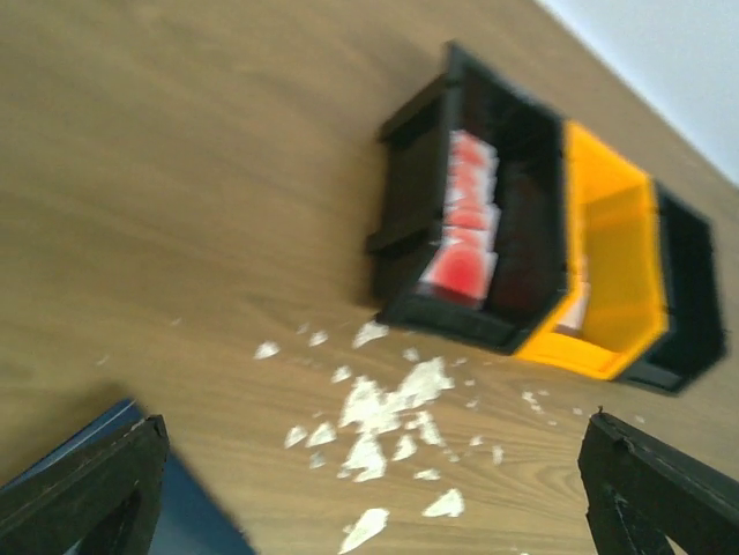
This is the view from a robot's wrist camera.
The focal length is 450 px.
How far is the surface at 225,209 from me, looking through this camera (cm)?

26.5 cm

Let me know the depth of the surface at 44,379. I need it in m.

0.203 m

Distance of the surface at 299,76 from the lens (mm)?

311 mm

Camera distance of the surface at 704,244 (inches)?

17.9 in

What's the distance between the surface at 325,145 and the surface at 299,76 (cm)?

5.0 cm

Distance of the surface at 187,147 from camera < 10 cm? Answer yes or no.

No

